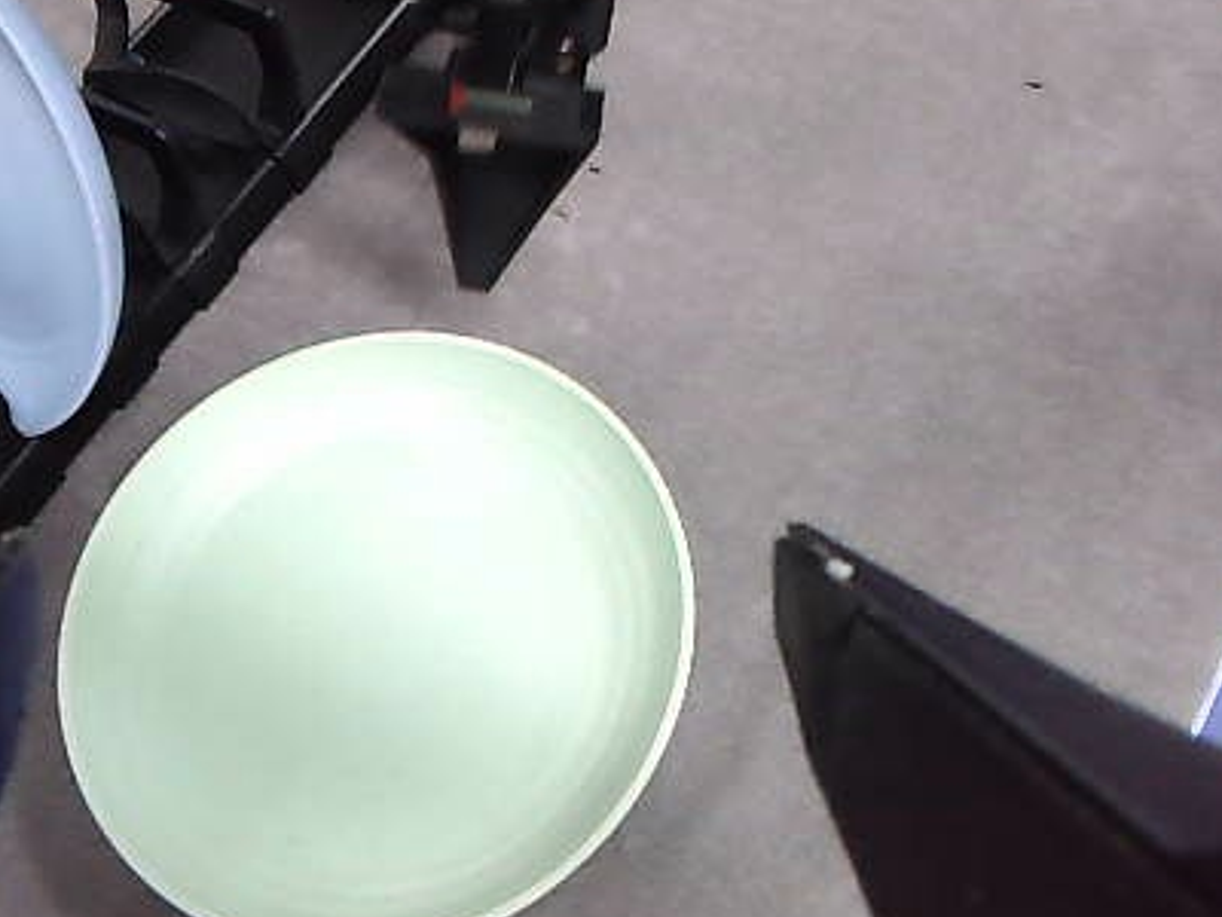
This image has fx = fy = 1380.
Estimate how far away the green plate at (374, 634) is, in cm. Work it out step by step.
Actual span ≈ 19.7 cm
Opposite edges: (144, 878), (608, 413)
Apparent span = √((608 - 144)² + (878 - 413)²) = 657 px
Depth = focal length · actual span / apparent span = 1380 · 19.7 / 657 = 41.4 cm
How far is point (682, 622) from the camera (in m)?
0.407
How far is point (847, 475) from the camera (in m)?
0.446
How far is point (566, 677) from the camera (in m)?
0.427
